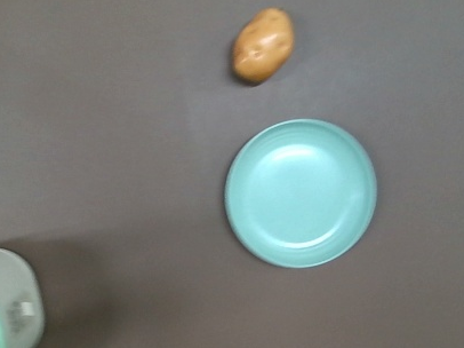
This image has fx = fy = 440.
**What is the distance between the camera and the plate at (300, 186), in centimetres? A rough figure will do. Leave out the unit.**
60

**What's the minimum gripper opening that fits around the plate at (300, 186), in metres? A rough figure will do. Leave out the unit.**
0.20

